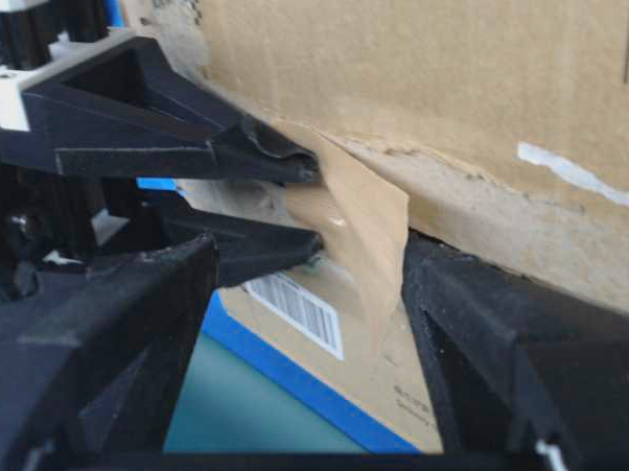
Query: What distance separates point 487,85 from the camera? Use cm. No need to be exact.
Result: 12
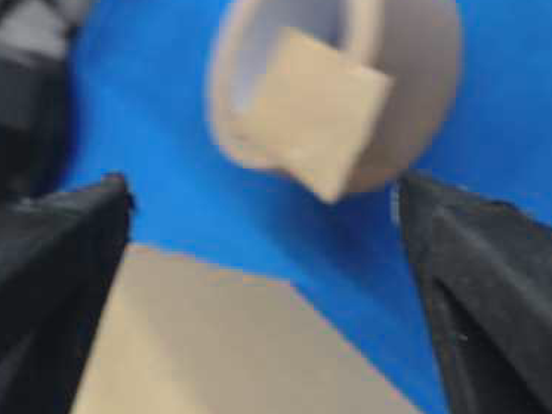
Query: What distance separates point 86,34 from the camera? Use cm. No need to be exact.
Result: 67
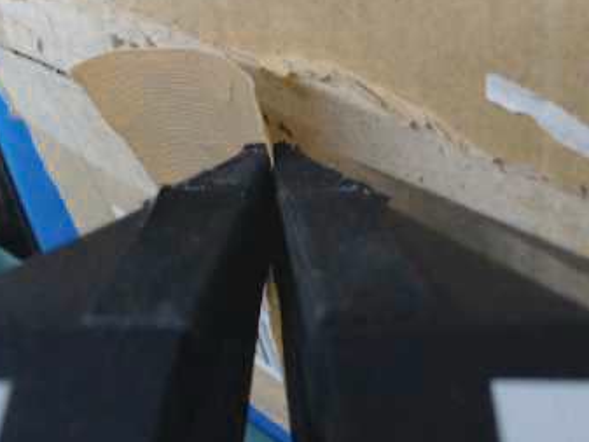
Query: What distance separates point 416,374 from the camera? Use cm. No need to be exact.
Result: 7
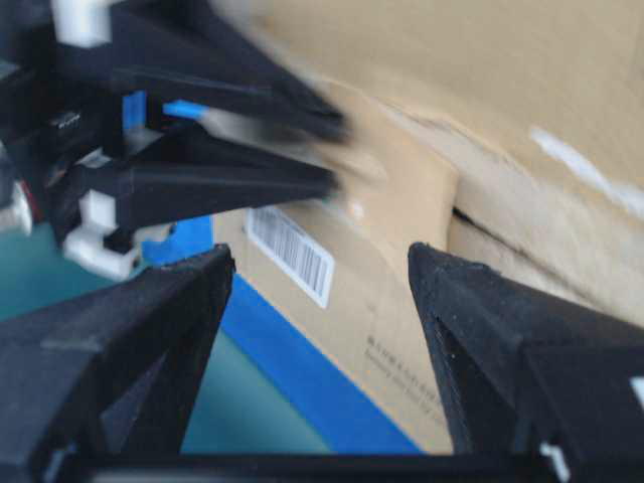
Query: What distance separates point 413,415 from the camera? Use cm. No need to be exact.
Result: 23
